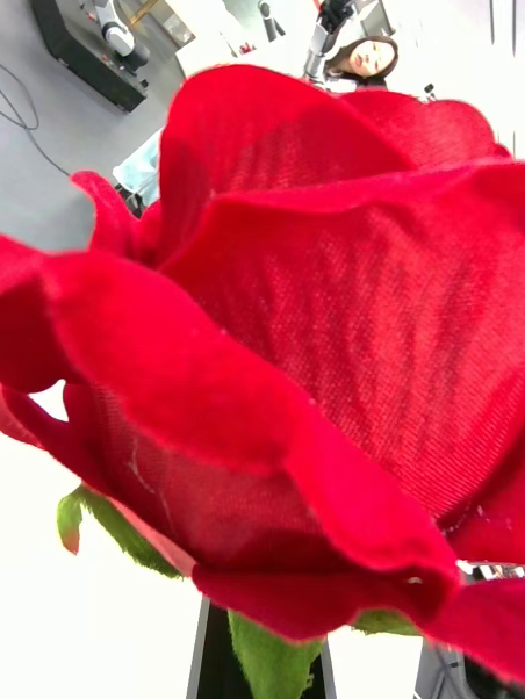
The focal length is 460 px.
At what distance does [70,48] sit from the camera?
2639mm

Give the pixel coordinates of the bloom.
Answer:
[290, 354]

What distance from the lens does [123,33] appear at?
3.01 m

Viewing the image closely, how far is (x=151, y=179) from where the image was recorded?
8.030 feet

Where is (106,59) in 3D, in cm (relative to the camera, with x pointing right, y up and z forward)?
(-100.1, 186.1, 286.8)

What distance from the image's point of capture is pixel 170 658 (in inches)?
17.85

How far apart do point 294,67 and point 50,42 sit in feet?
5.15

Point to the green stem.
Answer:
(261, 668)

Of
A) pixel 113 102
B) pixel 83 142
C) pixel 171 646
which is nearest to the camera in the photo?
pixel 171 646

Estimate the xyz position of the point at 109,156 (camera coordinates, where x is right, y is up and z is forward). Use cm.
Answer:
(-90.6, 114.9, 267.5)

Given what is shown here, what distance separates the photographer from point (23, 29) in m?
2.53

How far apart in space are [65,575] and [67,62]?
3162 mm

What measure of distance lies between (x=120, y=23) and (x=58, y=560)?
370.0 cm

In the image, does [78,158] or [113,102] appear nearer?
[78,158]

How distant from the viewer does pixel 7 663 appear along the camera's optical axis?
339 mm

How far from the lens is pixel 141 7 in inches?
167.00

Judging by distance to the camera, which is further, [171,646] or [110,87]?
[110,87]

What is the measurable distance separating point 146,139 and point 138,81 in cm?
40.6

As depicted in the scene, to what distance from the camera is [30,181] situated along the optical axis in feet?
6.33
